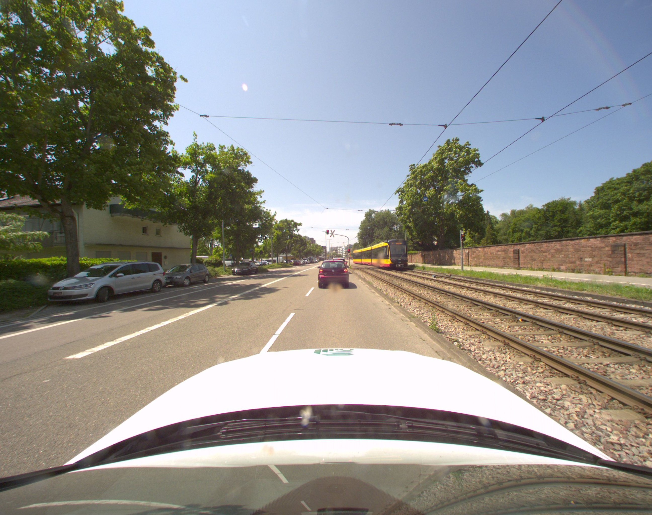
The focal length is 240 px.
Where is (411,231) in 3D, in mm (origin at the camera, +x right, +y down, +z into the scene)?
(12731, -3752, 38193)

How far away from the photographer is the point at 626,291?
7.47 meters

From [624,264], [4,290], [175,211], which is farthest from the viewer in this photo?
[175,211]

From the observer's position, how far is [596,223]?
4793 centimetres

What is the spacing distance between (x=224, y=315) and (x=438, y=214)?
33.5m

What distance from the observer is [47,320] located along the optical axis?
7271 mm

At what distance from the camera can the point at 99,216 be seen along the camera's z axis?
21.5m

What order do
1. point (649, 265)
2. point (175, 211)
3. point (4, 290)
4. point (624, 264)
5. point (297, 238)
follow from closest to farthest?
point (4, 290), point (649, 265), point (624, 264), point (175, 211), point (297, 238)

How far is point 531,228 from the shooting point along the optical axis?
241 ft

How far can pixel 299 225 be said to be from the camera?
211 feet

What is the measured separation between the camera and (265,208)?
118 ft

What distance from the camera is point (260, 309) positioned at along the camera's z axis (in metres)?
7.41

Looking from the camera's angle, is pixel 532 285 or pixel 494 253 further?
pixel 494 253

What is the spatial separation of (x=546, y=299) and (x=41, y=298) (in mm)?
19370

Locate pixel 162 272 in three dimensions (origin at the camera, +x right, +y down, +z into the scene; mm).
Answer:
(-9568, 944, 13919)

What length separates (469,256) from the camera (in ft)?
86.5

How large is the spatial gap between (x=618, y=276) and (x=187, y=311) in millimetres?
19023

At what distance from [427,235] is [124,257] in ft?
119

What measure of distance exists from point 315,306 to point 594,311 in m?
7.69

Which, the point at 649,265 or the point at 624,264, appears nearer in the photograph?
the point at 649,265

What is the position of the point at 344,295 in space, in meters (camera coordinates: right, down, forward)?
(0.55, 1.58, 9.83)

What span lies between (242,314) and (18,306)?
9.22 meters

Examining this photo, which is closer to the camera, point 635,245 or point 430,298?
point 430,298
